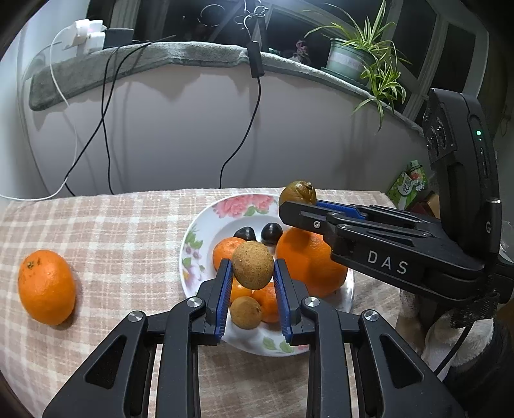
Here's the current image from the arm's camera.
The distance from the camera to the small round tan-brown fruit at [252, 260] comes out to 11.1 cm.
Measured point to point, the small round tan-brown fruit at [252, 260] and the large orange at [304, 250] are 6.8 cm apart.
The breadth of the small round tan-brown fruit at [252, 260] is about 2.4 cm.
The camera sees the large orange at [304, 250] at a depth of 16.2 cm.
